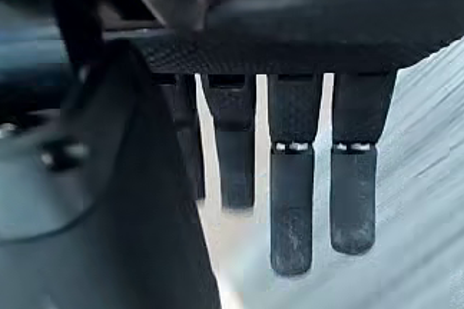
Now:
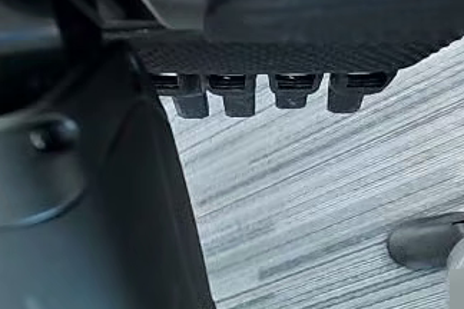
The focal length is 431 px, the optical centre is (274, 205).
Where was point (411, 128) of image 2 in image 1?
out of view
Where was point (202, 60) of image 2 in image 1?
on the gripper
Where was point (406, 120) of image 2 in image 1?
out of view
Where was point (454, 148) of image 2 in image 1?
out of view
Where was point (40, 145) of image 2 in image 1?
on the gripper
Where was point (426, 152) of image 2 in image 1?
out of view
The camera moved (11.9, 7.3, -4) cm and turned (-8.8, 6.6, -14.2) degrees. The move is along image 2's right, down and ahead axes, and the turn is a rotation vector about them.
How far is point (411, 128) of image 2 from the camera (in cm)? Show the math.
In image 1: out of view, so can't triangulate
Estimated depth ~ 58.2 cm
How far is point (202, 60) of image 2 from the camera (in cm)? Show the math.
In image 1: it moves with the camera, so can't triangulate
Estimated depth ~ 7.3 cm
